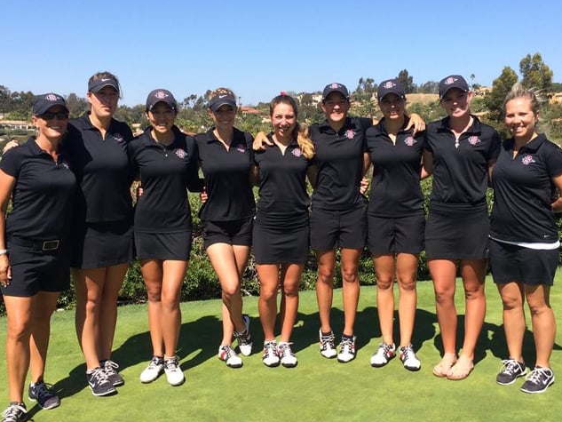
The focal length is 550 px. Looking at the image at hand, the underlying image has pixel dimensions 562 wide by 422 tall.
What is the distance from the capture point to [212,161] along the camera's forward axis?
4378 millimetres

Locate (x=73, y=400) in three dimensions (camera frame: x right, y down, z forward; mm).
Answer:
(-1492, 1358, 4038)

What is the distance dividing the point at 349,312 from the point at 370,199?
1025 millimetres

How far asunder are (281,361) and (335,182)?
5.06 feet

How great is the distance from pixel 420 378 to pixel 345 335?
78 centimetres

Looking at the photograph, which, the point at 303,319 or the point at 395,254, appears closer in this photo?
the point at 395,254

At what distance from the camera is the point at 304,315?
19.8 feet

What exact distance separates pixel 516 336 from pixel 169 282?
2.74m

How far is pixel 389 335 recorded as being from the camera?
183 inches

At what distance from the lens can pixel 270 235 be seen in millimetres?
4561

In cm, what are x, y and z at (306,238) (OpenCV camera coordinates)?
(22, 23, 463)

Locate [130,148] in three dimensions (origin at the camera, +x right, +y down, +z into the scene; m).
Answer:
(-1.14, -0.47, 4.19)

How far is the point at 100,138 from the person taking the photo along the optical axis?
4.07m

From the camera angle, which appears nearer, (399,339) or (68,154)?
(68,154)

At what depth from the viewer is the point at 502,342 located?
4981mm

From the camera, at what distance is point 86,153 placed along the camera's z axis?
3.95 m

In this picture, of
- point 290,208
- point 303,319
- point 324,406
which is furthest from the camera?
point 303,319

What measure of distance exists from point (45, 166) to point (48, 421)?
1691mm

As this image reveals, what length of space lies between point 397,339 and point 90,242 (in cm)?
289

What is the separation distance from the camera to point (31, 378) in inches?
168

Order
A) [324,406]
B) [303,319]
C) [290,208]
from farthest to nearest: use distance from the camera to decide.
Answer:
1. [303,319]
2. [290,208]
3. [324,406]

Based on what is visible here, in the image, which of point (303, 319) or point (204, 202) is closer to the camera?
point (204, 202)

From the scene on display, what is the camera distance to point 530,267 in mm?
3903
